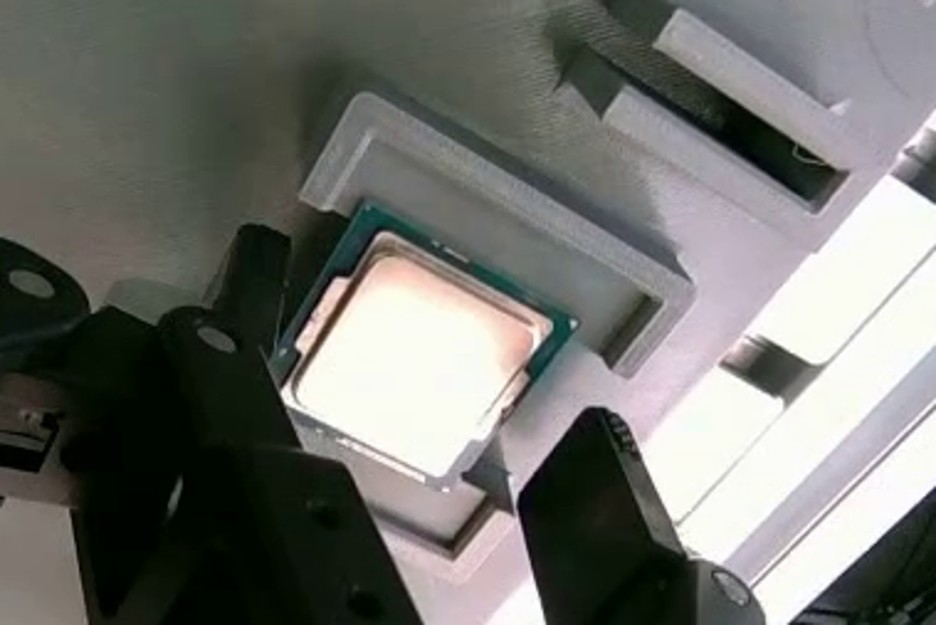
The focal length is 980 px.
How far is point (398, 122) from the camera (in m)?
0.130
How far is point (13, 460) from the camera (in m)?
0.109
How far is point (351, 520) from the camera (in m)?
0.090
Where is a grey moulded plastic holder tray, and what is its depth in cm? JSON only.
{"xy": [391, 159], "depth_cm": 13.4}
